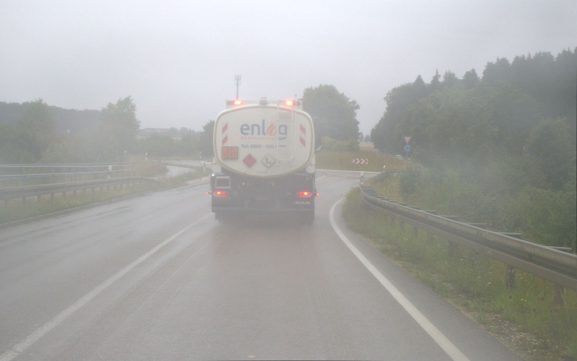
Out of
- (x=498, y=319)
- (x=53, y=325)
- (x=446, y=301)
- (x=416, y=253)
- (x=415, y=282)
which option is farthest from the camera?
(x=416, y=253)

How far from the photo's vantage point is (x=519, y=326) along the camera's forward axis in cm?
967

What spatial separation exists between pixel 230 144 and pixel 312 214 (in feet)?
8.29

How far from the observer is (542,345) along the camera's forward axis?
29.4 ft

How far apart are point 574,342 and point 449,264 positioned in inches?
227

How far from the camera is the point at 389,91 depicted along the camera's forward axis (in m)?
23.7

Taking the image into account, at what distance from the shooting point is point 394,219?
2459 centimetres

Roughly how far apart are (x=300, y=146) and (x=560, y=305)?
47.2ft

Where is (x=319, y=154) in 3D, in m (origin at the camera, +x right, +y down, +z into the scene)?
(0.78, -0.52, 24.13)

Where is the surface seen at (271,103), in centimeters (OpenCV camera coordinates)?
(-36, -170, 2396)

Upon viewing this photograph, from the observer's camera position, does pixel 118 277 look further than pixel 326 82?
No

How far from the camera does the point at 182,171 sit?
78.6 feet

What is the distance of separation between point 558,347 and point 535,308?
6.55 ft

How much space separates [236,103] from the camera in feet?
79.0

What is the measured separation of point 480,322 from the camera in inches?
395

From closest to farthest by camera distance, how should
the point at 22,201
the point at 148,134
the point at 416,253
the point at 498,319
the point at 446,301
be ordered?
the point at 498,319 → the point at 446,301 → the point at 416,253 → the point at 148,134 → the point at 22,201

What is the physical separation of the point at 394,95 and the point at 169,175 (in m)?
5.56

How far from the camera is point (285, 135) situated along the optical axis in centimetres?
2392

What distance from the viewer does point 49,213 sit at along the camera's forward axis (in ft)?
91.5

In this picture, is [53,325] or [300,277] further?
[300,277]

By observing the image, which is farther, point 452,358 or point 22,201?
point 22,201

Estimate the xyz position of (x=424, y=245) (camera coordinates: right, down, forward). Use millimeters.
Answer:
(2344, 1170, 17551)

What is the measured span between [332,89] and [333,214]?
289cm
